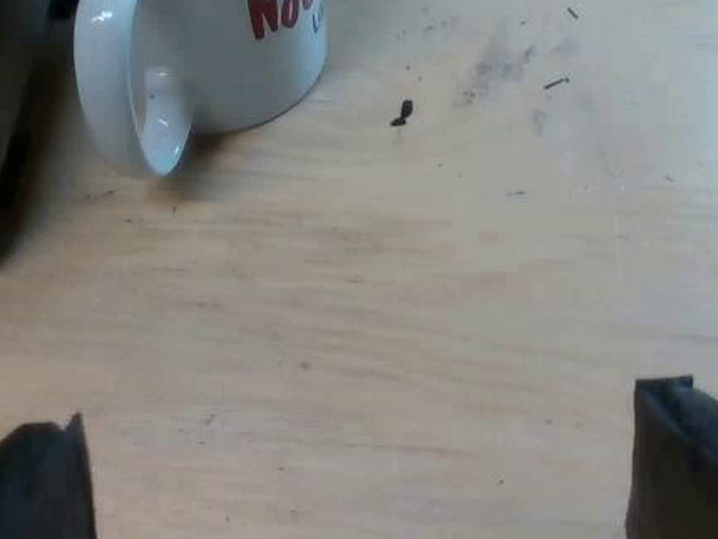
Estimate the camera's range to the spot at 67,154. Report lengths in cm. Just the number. 36.3
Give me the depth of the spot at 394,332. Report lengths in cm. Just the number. 31.3
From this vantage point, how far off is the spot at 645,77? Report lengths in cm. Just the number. 36.6
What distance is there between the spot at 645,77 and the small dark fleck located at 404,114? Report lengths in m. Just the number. 0.086
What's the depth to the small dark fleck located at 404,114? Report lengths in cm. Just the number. 36.4
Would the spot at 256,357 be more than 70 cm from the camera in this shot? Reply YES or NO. NO
